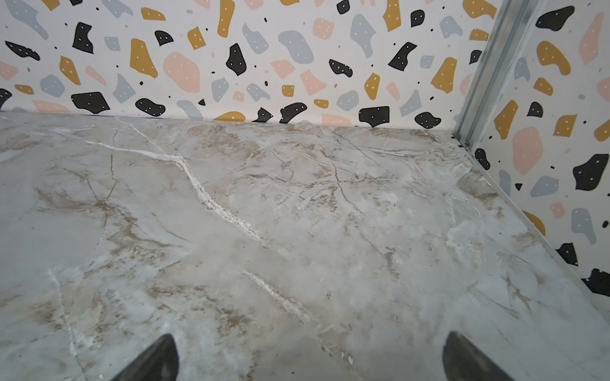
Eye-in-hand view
The depth of pixel (603, 106) is 29.0 cm.
Pixel (509, 234) appears at a camera distance of 27.8 cm.
Pixel (433, 165) and pixel (377, 179) sit about 9.3 cm from each other.
Measured from the camera, pixel (433, 165) is 37.3 cm away.
In the real scene, pixel (509, 234) and pixel (242, 214) are separated by 28.0 cm, point to point.
